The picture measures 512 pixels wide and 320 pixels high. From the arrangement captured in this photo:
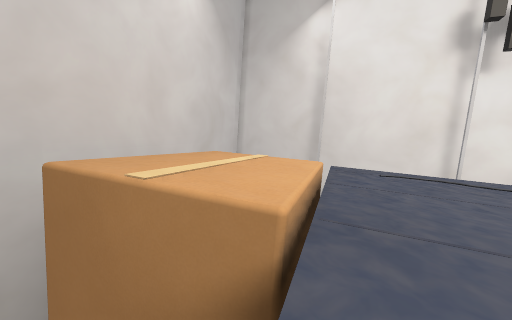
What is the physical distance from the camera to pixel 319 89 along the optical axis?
155.0 centimetres

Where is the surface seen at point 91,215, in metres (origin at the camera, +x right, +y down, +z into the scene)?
(-0.317, 0.107, 0.403)

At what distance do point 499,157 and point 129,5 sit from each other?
2.046 meters

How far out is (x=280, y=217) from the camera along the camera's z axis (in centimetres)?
26.4

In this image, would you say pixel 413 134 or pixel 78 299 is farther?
pixel 413 134

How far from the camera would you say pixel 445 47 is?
1269 mm

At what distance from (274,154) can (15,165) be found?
1.400m

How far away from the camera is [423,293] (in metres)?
0.184

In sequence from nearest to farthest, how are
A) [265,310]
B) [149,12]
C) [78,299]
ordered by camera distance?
[265,310] < [78,299] < [149,12]

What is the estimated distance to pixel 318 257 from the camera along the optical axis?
0.229m

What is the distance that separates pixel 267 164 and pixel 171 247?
1.337 feet

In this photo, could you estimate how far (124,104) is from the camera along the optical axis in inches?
33.58

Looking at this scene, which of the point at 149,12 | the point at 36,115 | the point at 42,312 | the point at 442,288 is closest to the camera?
the point at 442,288

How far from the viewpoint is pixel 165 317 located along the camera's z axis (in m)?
0.351

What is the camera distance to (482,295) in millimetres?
187

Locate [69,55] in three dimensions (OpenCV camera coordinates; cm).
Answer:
(-59.5, -33.3, 66.8)

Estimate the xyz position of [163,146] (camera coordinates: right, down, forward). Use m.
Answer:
(-0.471, -0.069, 1.066)

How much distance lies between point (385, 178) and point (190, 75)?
1108 millimetres

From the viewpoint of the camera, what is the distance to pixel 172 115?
1101mm

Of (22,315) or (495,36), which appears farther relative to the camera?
(495,36)

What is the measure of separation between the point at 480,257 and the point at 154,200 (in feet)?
1.472

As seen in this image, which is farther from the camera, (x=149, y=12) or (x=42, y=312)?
(x=149, y=12)

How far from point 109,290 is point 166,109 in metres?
0.848
